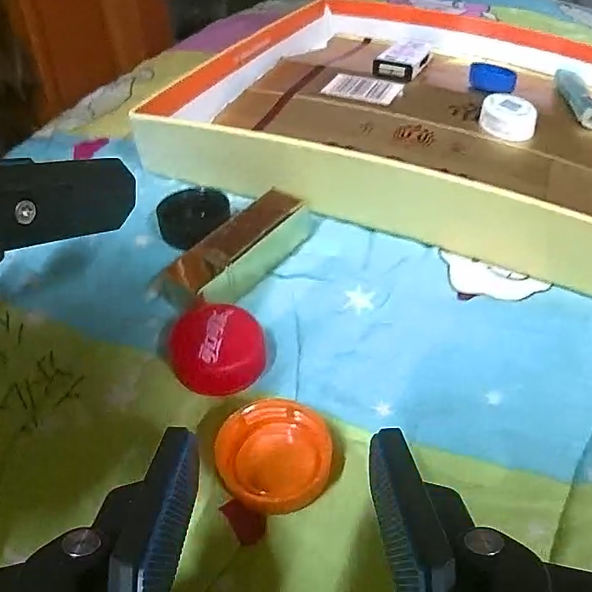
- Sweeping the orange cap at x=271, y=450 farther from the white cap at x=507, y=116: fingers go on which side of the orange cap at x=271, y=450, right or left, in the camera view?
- Right
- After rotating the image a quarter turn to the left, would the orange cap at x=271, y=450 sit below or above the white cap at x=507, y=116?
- Below
